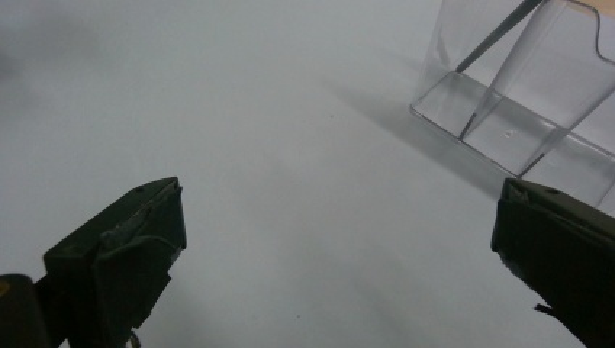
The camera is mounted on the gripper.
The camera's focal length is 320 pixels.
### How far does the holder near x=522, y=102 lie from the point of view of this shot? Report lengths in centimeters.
22.2

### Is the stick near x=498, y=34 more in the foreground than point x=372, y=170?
Yes

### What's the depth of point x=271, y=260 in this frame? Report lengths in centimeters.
18.0

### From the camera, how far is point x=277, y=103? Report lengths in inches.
9.4

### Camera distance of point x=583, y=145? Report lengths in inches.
8.0

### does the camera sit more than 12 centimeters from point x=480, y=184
Yes

